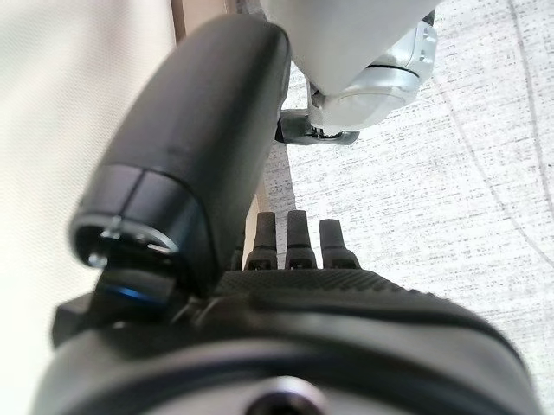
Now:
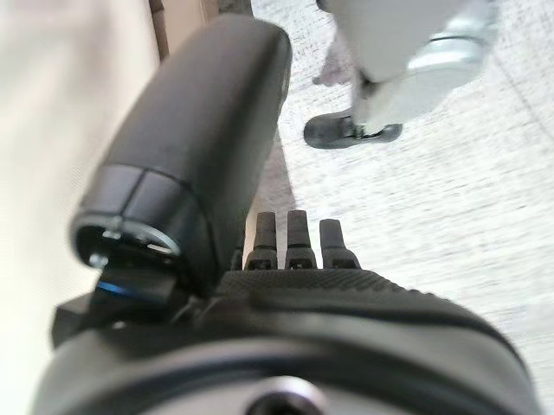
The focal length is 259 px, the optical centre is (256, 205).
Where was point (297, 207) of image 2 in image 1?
[297, 204]
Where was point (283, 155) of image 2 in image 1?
[286, 150]
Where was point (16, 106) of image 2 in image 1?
[27, 88]
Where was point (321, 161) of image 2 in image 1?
[324, 159]
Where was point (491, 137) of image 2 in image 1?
[486, 149]
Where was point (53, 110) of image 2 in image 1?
[68, 95]
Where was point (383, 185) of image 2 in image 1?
[382, 188]
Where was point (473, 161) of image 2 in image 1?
[467, 171]
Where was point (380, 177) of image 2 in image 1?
[379, 180]
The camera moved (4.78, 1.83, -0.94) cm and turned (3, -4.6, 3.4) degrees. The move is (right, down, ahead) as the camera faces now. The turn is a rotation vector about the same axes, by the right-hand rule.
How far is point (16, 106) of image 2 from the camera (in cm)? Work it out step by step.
Match in image 1: (27, 88)
Lens distortion: small
Without the rotation = (27, 88) rotated by (-3, 4.6, -3.4) degrees = (60, 123)
Disparity in x = 60 - 16 = 44 px
Pixels from centre = 60 - 256 = -196 px
Depth = (focal length * move right - pixels from centre * move ahead) / disparity = (259 * 4.78 - (-196) * (-0.94)) / 44 = (1238.02 - 184.24) / 44 = 1053.78 / 44 = 23.9 cm
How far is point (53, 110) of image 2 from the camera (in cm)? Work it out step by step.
Match in image 1: (68, 95)
Lens distortion: small
Without the rotation = (68, 95) rotated by (-3, 4.6, -3.4) degrees = (96, 126)
Disparity in x = 96 - 53 = 43 px
Pixels from centre = 96 - 256 = -160 px
Depth = (focal length * move right - pixels from centre * move ahead) / disparity = (259 * 4.78 - (-160) * (-0.94)) / 43 = (1238.02 - 150.4) / 43 = 1087.62 / 43 = 25.3 cm
